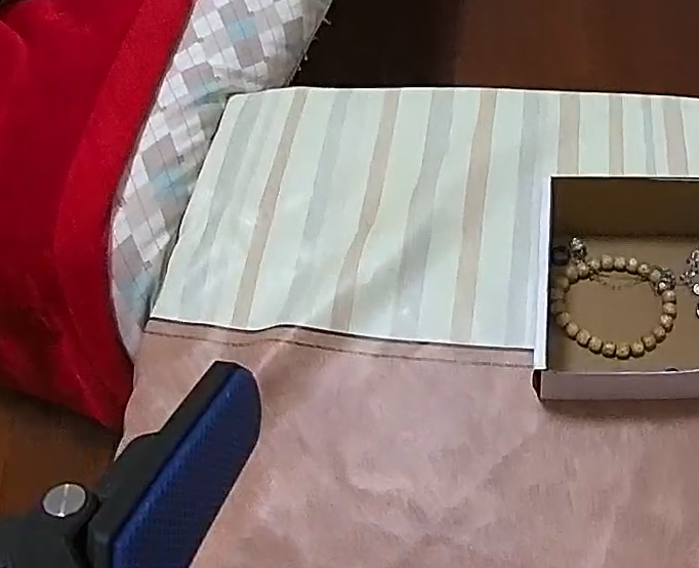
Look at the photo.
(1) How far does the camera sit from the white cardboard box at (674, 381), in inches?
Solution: 11.9 inches.
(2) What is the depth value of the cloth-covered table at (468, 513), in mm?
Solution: 355 millimeters.
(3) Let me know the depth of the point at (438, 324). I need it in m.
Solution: 0.407 meters.
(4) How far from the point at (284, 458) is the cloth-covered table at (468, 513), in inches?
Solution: 4.7 inches.
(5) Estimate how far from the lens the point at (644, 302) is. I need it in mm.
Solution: 372 millimeters.
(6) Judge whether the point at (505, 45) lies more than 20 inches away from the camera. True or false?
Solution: True.
